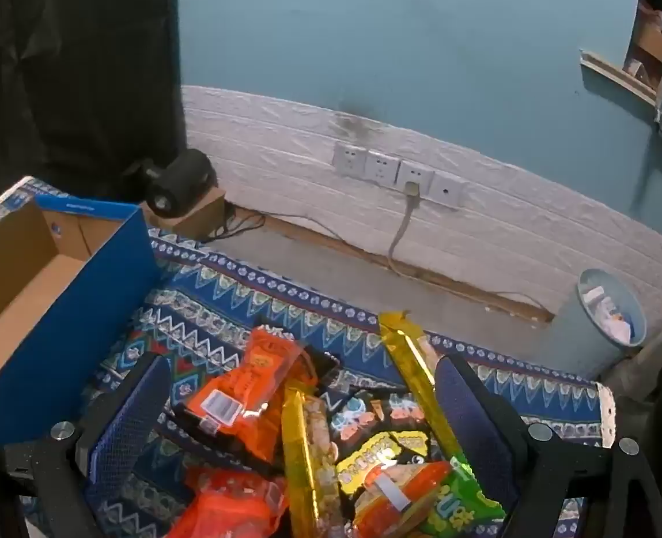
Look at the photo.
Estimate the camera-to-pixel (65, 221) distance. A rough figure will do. 41 centimeters
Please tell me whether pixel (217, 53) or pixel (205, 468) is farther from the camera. pixel (217, 53)
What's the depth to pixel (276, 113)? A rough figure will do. 87 centimeters
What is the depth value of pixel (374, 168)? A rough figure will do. 87 centimeters
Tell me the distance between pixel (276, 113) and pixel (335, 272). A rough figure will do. 47 centimeters
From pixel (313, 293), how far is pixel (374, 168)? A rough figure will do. 54 centimeters
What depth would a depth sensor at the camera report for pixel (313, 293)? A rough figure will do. 43 centimeters
